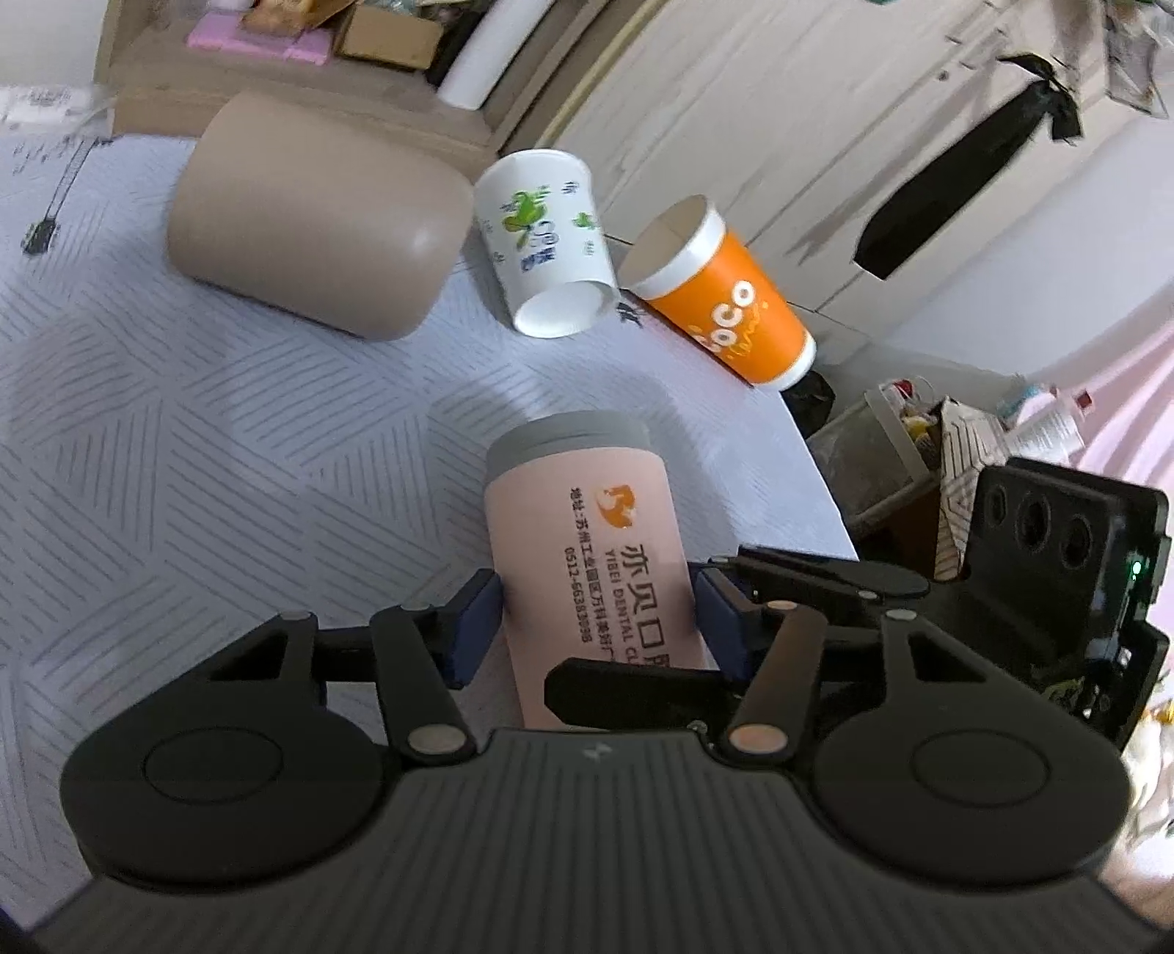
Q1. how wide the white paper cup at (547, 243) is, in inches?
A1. I'd put it at 2.3 inches.

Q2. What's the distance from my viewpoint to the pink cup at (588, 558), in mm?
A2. Maybe 140 millimeters.

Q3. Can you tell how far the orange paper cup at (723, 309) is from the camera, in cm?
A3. Roughly 33.1 centimeters from the viewpoint.

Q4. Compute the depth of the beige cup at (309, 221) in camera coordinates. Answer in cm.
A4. Roughly 15.1 centimeters.

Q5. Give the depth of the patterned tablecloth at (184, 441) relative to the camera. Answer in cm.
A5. Maybe 14.4 centimeters.

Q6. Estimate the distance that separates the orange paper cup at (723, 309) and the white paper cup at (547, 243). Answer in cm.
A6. About 13.8 centimeters.

